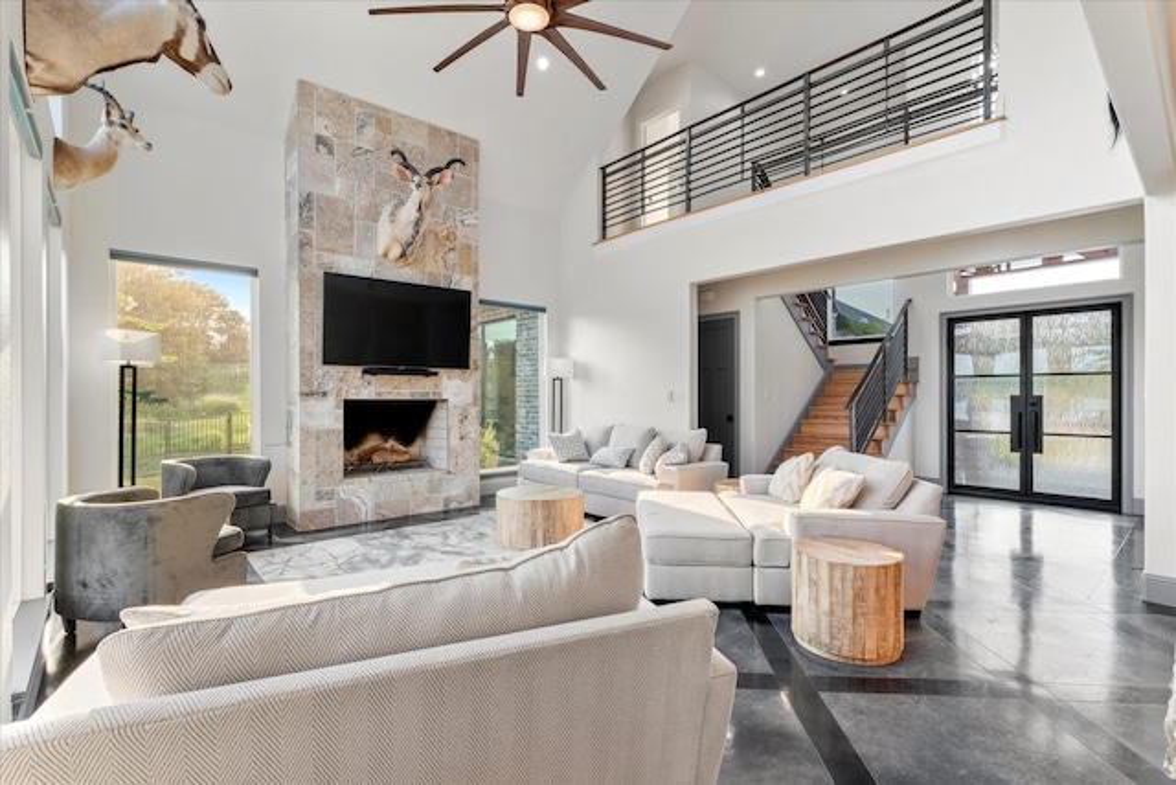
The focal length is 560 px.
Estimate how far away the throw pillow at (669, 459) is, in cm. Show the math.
Edges: (654, 468), (689, 453)
Actual size ~ 36.9 cm
Apparent size = sqrt((689 - 654)**2 + (468 - 453)**2) = 38 px
Distance from the camera = focal length * actual size / apparent size = 560 * 36.9 / 38 = 543.8 cm
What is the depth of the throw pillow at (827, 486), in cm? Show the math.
Edges: (805, 489), (862, 489)
Actual size ~ 34.7 cm
Apparent size = 862 - 805 = 57 px
Distance from the camera = focal length * actual size / apparent size = 560 * 34.7 / 57 = 340.9 cm
